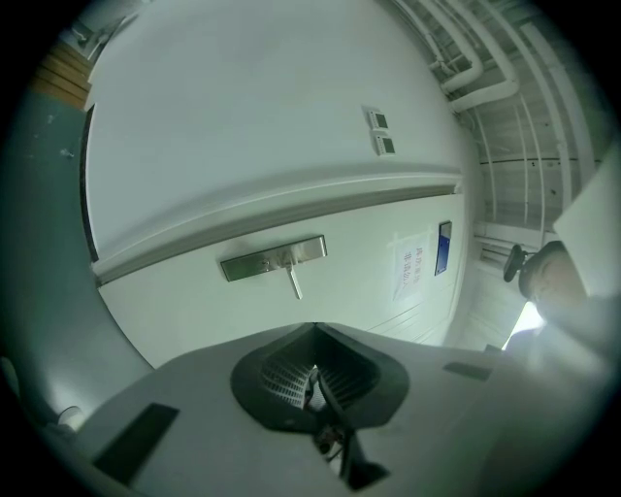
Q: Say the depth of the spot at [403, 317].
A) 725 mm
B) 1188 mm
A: A
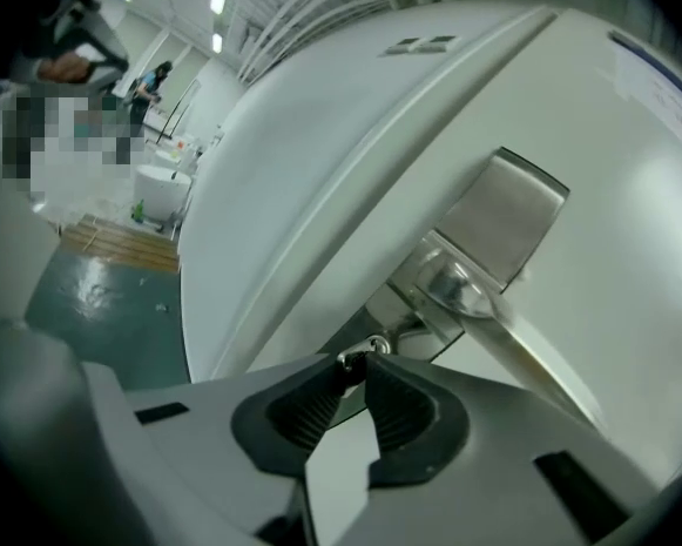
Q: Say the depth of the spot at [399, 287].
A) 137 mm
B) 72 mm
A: A
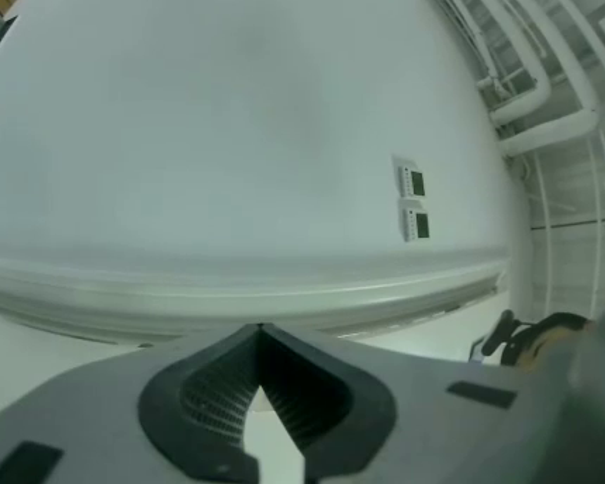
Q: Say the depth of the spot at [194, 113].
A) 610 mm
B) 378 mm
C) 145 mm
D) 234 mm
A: B
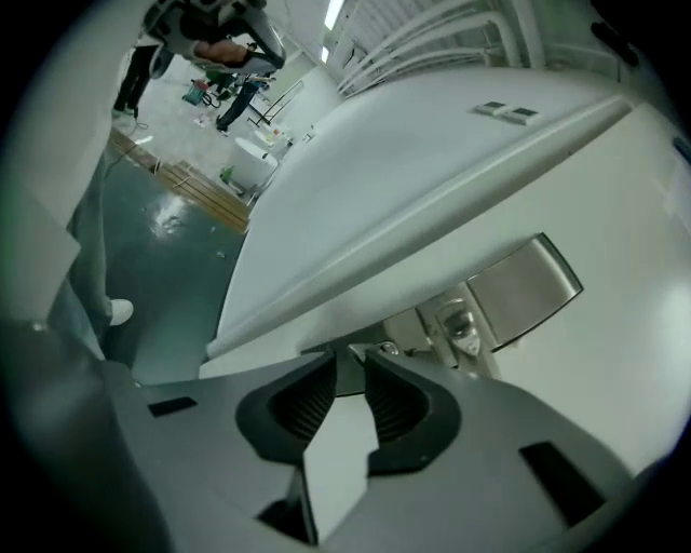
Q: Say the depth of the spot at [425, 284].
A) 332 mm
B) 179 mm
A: B
